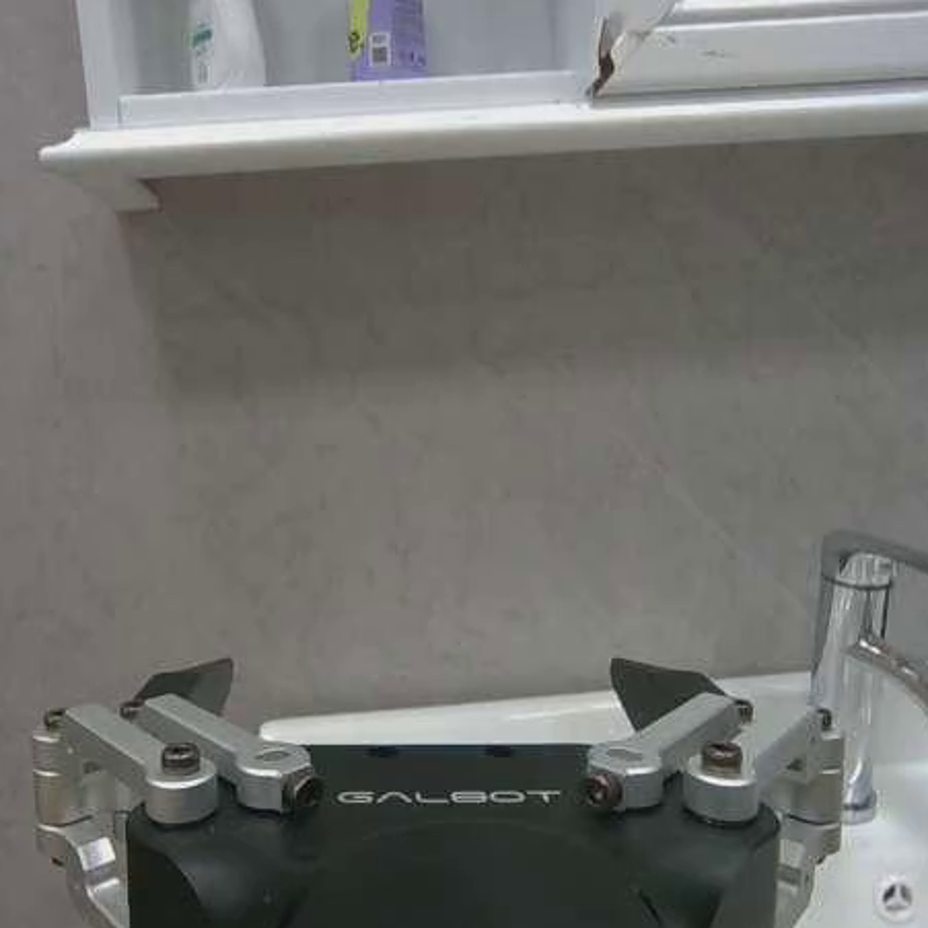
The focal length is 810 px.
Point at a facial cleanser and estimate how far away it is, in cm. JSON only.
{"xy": [223, 36], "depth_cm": 45.9}
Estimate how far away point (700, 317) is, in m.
0.57
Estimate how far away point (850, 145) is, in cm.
54.9
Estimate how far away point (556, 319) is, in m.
0.56
